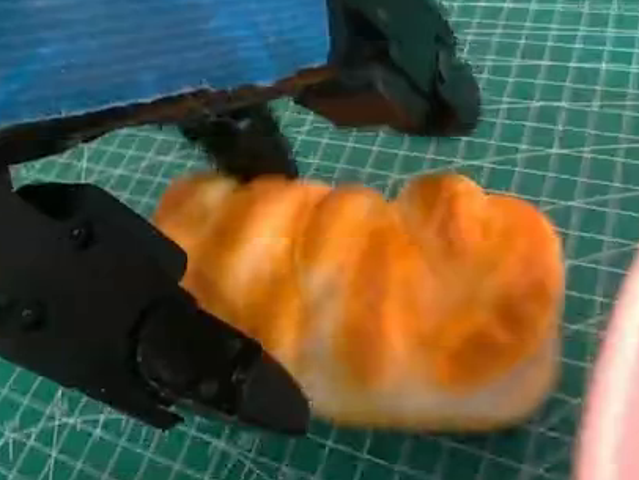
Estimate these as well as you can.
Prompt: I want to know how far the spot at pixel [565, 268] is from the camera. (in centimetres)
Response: I'd estimate 17.4 cm.

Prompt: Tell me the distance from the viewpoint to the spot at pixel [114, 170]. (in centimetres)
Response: 23.7 cm or so.

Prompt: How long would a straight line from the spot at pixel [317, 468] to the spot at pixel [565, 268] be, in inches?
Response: approx 3.4 in

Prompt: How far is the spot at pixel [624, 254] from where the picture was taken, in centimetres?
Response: The spot at pixel [624, 254] sits about 17.2 cm away.

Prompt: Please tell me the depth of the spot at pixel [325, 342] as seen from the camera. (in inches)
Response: Its depth is about 5.4 in.

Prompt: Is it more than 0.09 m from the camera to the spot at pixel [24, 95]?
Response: Nope

